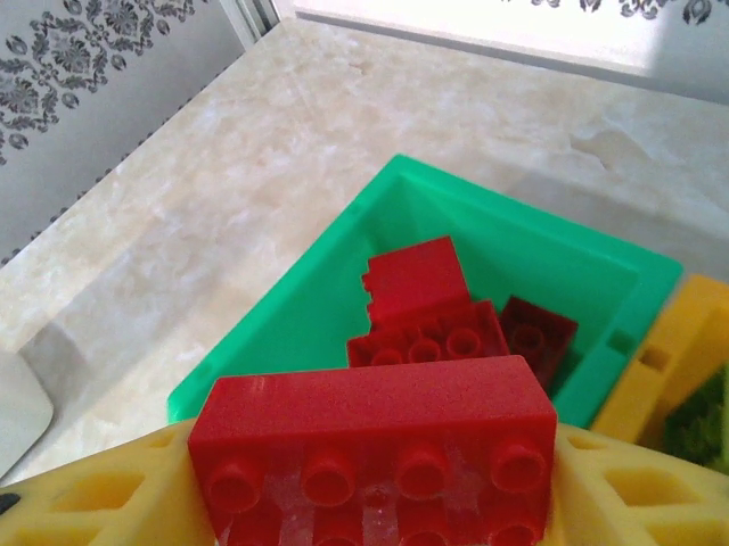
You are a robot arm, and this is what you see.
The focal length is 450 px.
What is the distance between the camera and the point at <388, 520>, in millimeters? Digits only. 81
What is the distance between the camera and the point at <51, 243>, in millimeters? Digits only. 379
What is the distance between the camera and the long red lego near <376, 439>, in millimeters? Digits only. 74
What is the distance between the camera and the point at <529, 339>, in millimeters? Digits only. 198
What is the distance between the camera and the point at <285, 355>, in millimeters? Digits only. 193
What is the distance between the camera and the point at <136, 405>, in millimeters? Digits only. 267
